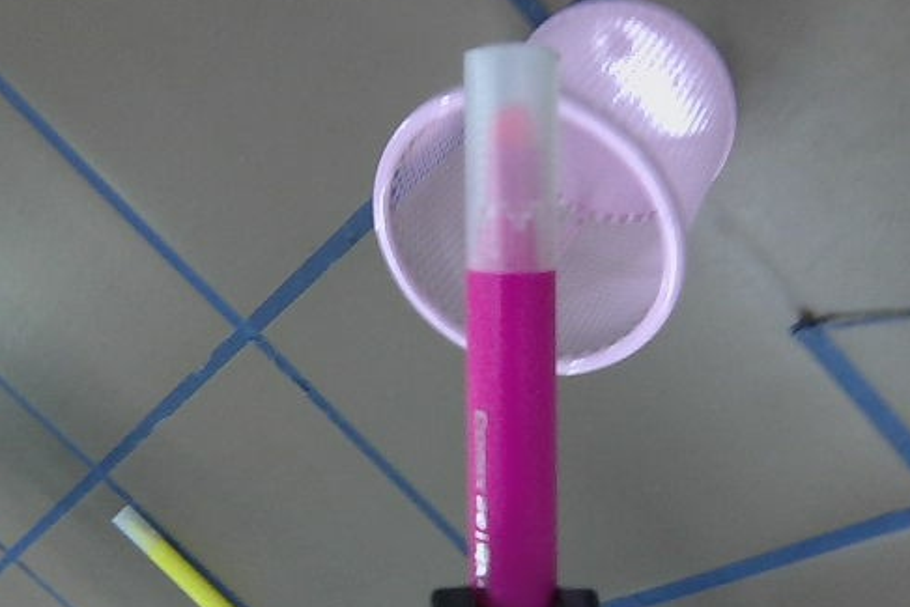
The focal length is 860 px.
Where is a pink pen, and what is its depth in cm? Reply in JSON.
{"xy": [511, 79], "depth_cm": 13.6}
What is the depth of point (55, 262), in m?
0.495
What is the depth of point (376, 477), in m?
0.482
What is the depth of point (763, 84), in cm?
28.3
